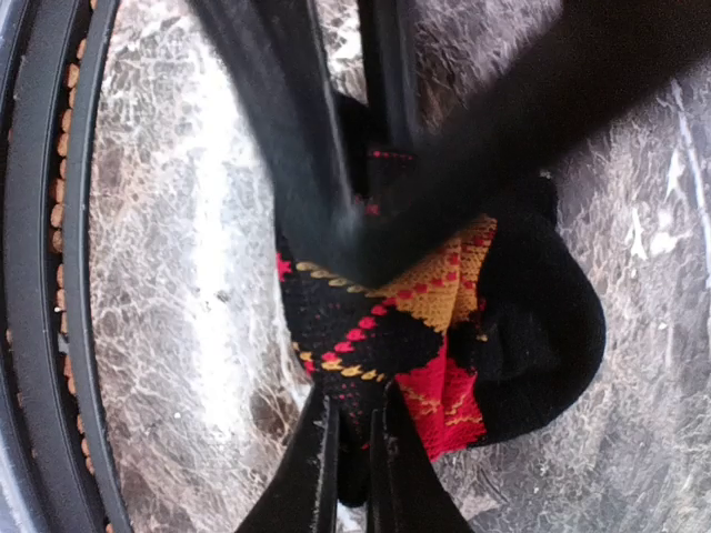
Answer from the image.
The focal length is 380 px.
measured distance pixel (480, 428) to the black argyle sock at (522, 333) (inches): 1.2
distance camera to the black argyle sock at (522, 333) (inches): 3.8
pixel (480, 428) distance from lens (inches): 3.9
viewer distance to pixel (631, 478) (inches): 4.5
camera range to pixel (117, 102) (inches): 3.7
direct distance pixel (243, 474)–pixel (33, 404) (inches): 3.3
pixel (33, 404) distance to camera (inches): 3.9
